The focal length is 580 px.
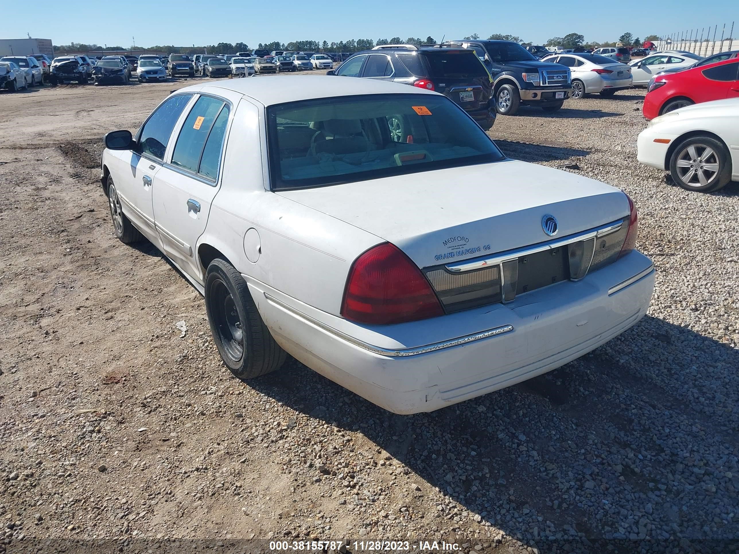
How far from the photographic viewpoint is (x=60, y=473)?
282 cm

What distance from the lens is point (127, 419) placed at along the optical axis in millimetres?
3213

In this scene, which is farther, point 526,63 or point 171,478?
point 526,63

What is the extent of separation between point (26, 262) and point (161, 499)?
158 inches

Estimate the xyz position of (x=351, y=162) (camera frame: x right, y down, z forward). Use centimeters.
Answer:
(-10, -66, 333)

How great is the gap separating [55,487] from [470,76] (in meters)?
9.21

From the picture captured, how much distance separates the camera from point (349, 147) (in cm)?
340

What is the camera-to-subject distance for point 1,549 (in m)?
2.41

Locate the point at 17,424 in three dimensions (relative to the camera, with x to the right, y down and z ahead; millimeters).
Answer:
(-1933, 813, 3188)

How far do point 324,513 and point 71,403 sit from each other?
70.0 inches

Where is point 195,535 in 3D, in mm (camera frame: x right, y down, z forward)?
(-733, 1089, 2445)

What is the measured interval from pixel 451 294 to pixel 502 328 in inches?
10.5

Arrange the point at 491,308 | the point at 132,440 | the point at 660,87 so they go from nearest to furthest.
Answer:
the point at 491,308 → the point at 132,440 → the point at 660,87

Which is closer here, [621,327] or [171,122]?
[621,327]

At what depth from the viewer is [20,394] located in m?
3.47

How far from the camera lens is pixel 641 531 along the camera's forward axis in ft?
7.77

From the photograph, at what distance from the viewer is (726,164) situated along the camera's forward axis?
6.89m

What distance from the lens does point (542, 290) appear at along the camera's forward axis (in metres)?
2.73

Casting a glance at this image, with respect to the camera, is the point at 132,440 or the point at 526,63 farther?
the point at 526,63

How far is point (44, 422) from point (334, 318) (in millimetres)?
1881

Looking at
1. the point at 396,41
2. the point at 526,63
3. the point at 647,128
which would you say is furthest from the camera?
the point at 396,41

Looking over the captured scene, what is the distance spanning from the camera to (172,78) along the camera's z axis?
4125 cm

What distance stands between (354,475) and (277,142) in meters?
1.82
